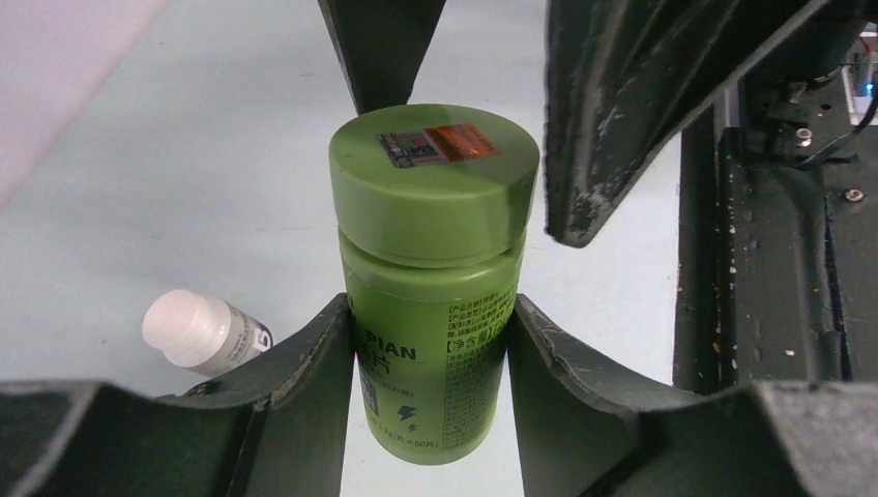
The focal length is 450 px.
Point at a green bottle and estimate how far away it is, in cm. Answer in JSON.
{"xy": [434, 165], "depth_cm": 9.7}
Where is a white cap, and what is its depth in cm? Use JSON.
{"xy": [181, 320], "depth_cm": 27.7}
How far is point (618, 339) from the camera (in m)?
0.306
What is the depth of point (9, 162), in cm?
50.8
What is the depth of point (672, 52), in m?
0.074
